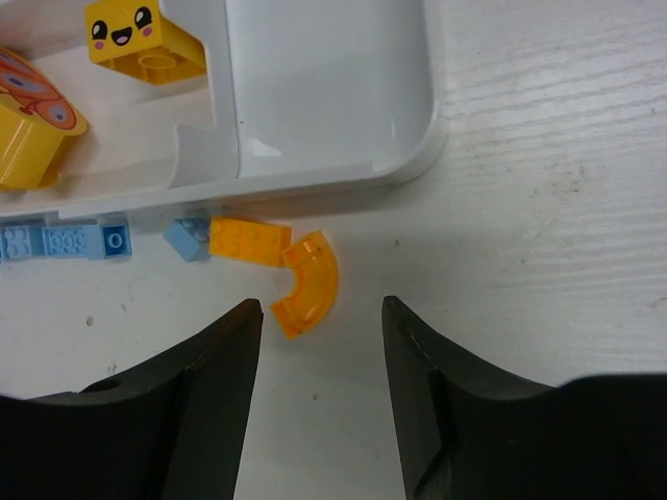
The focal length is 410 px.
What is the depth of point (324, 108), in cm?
15.2
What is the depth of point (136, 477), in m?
0.061
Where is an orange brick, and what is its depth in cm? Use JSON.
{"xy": [251, 242], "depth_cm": 16.2}
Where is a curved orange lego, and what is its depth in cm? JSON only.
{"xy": [304, 307], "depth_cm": 16.1}
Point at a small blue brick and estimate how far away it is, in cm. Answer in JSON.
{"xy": [186, 234], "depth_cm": 16.6}
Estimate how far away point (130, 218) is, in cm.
18.8
